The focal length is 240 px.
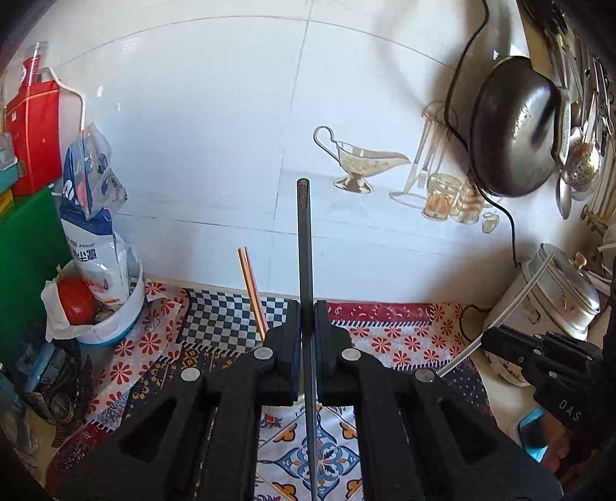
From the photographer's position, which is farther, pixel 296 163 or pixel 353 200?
pixel 353 200

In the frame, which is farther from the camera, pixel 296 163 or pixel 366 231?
pixel 366 231

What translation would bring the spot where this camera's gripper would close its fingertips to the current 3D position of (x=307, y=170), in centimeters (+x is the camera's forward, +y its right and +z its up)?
(16.2, -0.2, 13.4)

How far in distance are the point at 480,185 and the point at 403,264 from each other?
7.56 inches

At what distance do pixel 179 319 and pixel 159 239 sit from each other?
0.483ft

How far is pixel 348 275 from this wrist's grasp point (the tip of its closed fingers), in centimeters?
27.7

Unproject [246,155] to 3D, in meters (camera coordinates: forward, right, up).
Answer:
(0.276, -0.079, 0.118)

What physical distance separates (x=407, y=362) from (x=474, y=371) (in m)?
0.179

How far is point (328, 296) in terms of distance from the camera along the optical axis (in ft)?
1.398

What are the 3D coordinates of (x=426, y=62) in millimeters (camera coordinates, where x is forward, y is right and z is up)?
(203, 149, 236)

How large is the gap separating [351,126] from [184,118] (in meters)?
0.213

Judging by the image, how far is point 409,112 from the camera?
0.247m

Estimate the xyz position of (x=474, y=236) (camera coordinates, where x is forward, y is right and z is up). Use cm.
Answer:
(36.3, 30.8, 2.2)

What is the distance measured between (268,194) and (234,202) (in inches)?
1.99

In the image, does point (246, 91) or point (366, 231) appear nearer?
point (246, 91)

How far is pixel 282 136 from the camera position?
10.44 inches

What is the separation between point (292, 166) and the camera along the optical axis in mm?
289

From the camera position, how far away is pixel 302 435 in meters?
0.255

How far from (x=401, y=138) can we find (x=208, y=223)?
0.298m

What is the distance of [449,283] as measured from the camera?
1.407 feet

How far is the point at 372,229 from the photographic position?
1.145 feet

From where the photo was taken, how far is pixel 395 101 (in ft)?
0.786

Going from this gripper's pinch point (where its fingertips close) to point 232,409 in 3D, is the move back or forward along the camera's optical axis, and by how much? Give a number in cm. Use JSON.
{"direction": "back", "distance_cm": 8.0}

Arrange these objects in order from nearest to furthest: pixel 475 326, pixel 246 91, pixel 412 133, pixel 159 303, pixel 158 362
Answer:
pixel 246 91, pixel 412 133, pixel 158 362, pixel 159 303, pixel 475 326

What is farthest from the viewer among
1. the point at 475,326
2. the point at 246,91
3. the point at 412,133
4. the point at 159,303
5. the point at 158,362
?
the point at 475,326

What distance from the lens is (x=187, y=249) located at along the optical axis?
355 millimetres

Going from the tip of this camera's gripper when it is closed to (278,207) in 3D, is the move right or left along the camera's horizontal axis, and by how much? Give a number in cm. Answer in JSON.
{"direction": "left", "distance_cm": 4.1}
